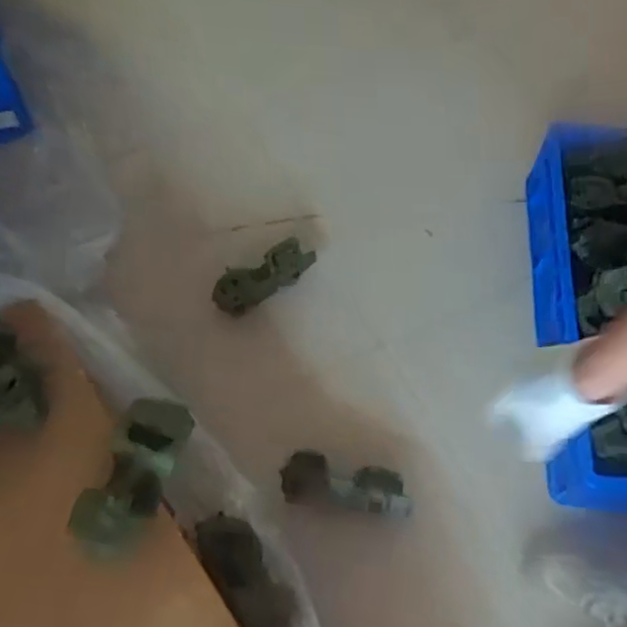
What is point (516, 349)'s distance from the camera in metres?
1.151

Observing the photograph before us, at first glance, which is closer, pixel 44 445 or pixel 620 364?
pixel 620 364

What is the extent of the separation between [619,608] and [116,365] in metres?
0.747

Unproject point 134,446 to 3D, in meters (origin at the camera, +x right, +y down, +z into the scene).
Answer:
(-0.203, 0.152, 0.725)

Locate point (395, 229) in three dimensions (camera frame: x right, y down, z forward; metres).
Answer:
(0.157, -0.161, 1.226)

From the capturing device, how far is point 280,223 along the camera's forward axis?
4.005 ft

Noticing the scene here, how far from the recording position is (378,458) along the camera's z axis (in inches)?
40.81

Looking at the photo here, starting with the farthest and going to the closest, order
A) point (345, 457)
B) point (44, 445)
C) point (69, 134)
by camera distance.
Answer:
point (69, 134)
point (345, 457)
point (44, 445)

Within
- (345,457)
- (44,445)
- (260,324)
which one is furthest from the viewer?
(260,324)

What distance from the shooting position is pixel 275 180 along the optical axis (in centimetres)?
125.4

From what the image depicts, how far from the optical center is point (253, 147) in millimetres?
1273

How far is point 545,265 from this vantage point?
1.100 metres

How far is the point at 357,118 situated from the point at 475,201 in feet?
0.929

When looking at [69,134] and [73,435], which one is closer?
[73,435]

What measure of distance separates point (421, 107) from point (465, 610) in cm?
86.6

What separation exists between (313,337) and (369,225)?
9.87 inches

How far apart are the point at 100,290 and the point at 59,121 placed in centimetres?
43.2

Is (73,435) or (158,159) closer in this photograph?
(73,435)

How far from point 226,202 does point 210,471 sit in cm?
58.7

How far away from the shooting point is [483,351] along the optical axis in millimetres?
1161

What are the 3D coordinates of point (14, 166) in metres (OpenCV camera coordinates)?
(-0.567, -0.278, 1.206)

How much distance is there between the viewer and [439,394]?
3.693 ft

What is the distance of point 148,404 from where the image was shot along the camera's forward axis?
2.440ft
